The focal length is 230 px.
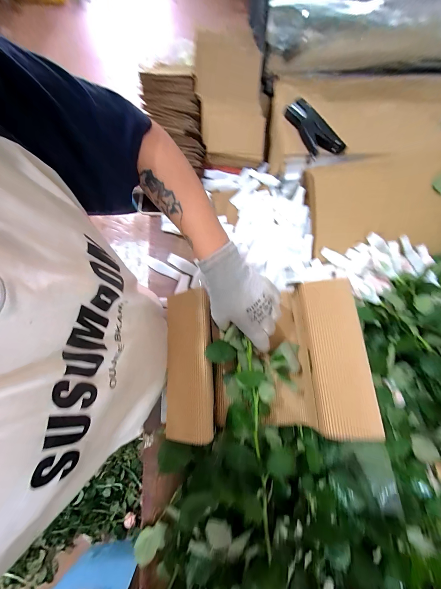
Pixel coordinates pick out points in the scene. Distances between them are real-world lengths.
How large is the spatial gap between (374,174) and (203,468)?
2.108ft

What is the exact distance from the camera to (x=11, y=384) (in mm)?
155

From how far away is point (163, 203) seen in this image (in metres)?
0.307

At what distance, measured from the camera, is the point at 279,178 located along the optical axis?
21.97 inches

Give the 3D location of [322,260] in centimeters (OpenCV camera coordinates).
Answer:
(22.7, -7.5, 51.5)

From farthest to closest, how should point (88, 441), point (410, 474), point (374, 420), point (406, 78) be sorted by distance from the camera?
point (406, 78)
point (410, 474)
point (374, 420)
point (88, 441)

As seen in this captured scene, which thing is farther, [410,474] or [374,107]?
[374,107]

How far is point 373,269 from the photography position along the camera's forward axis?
1.716ft

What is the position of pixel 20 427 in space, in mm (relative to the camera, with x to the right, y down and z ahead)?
(-134, 89, 157)

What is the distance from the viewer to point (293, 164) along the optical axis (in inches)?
20.77

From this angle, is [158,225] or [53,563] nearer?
[158,225]

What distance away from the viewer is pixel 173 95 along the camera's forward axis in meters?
0.611

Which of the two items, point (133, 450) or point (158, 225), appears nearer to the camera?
point (158, 225)

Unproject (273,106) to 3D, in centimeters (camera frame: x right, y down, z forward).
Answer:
(13.1, -46.3, 57.2)

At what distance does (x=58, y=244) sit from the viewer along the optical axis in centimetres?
18.8

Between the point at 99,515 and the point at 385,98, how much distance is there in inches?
73.30

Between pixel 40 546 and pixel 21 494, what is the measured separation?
150.5cm

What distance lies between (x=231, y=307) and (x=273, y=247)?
24.8cm

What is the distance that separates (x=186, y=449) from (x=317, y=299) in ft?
0.970

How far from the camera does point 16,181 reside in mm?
173

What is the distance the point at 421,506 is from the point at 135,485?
1196mm

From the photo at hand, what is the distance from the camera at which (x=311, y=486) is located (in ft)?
1.105

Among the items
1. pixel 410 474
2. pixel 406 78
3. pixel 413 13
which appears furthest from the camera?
pixel 406 78
